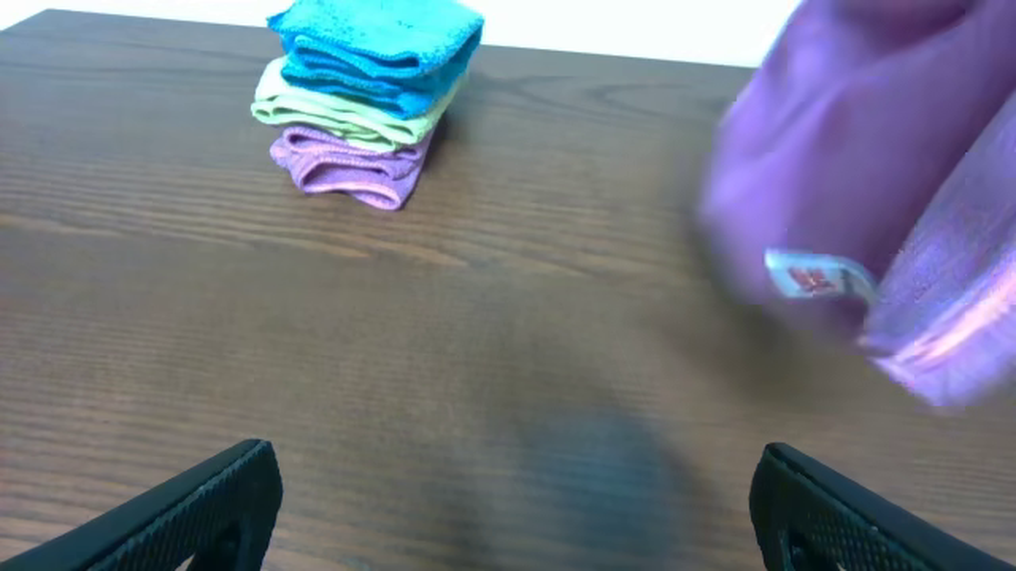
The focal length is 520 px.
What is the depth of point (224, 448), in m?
0.230
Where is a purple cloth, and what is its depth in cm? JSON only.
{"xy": [334, 167], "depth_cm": 35.1}
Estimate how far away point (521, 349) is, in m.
0.277
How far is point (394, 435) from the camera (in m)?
0.239
